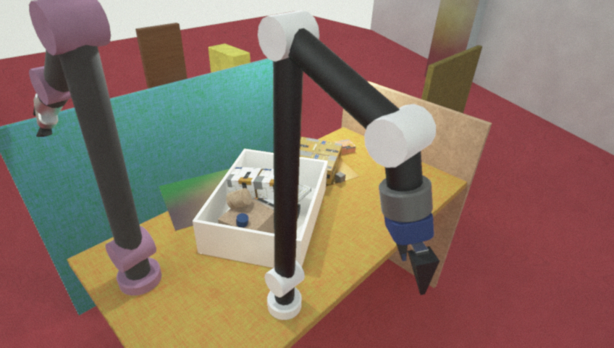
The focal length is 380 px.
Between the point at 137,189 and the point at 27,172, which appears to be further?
the point at 137,189

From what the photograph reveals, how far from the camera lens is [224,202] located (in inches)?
47.63

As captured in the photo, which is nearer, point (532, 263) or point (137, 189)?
point (137, 189)

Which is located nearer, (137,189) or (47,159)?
(47,159)

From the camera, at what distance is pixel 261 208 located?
113.5 centimetres

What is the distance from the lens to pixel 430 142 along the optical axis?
495mm

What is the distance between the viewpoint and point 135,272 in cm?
94.0

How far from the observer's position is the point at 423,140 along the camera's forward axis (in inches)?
18.58

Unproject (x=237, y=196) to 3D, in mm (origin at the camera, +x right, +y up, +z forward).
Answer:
(-198, -65, 1085)

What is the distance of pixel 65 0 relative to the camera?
587 millimetres

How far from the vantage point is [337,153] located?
57.21 inches

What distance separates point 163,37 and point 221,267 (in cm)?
208.8

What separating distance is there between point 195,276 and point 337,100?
2.330ft

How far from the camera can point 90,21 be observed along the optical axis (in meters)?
0.601

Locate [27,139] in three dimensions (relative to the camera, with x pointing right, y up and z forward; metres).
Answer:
(-0.871, 0.107, 1.176)

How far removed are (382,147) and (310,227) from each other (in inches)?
26.12

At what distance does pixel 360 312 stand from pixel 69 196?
1235mm
